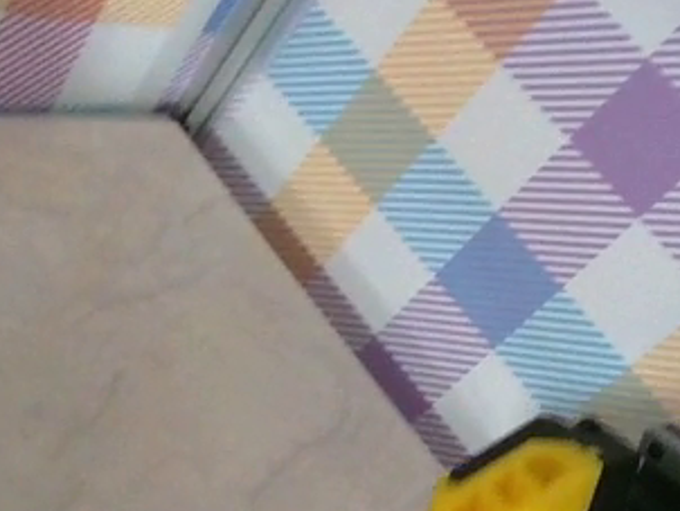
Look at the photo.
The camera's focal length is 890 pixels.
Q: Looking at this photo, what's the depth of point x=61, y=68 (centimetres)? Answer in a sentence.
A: The camera sees point x=61, y=68 at a depth of 76.0 cm.
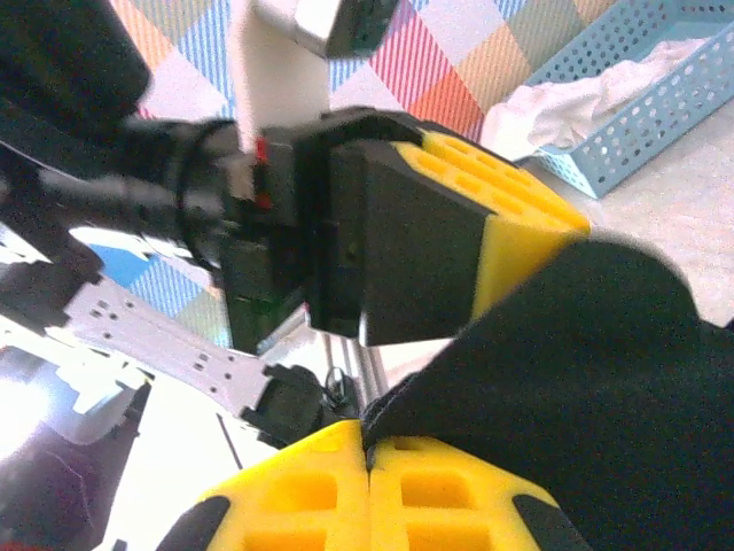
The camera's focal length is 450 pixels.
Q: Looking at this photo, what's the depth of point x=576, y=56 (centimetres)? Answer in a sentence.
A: The camera sees point x=576, y=56 at a depth of 61.5 cm.
